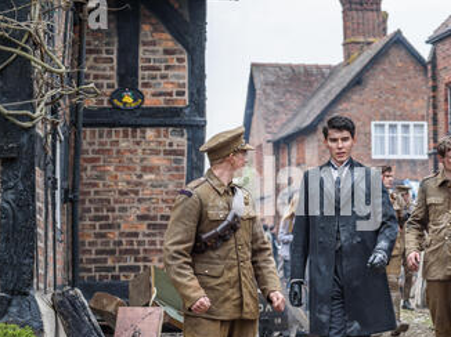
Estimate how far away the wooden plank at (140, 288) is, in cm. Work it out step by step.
Edges: (147, 266), (147, 306)
Physical size ≈ 38.0 cm
Apparent size = 306 - 266 = 40 px
Focal length ≈ 940 px
Depth = focal length · physical size / apparent size = 940 · 38.0 / 40 = 893.0 cm
